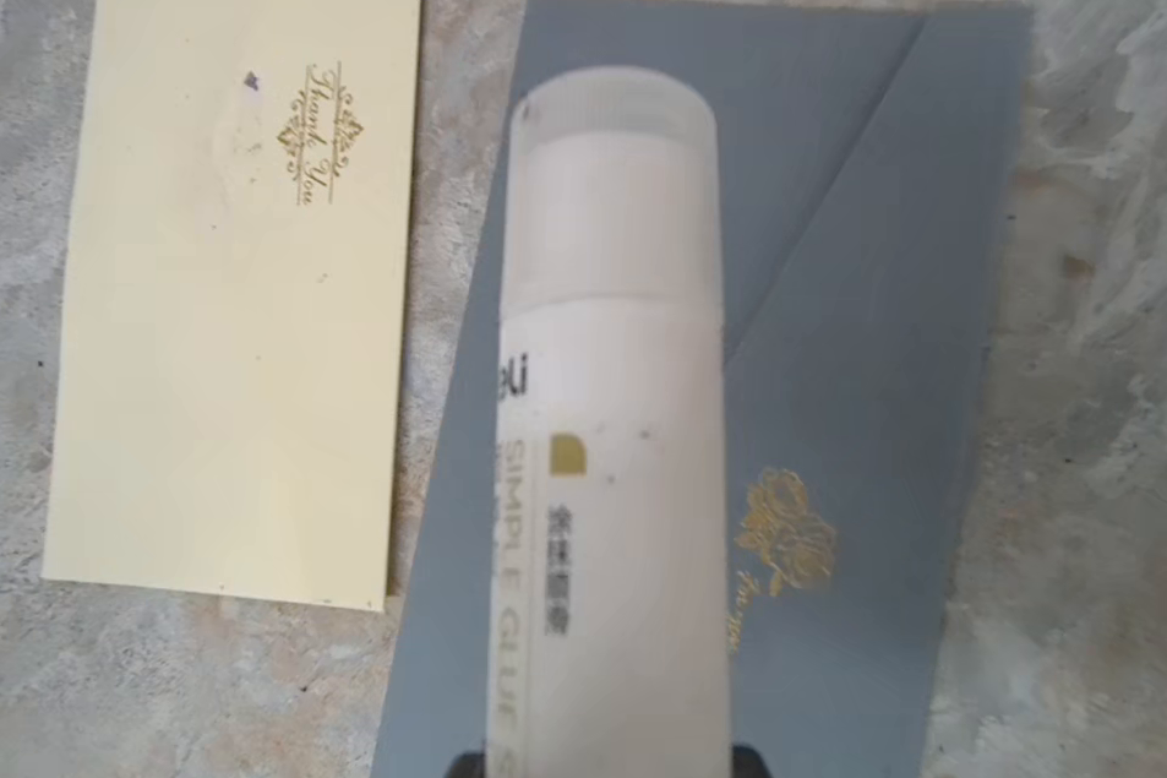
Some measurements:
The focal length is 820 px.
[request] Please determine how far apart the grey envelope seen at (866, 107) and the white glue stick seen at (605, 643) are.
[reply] 13.4 cm
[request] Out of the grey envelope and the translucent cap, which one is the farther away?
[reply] the grey envelope
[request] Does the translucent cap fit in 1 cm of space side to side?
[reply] no
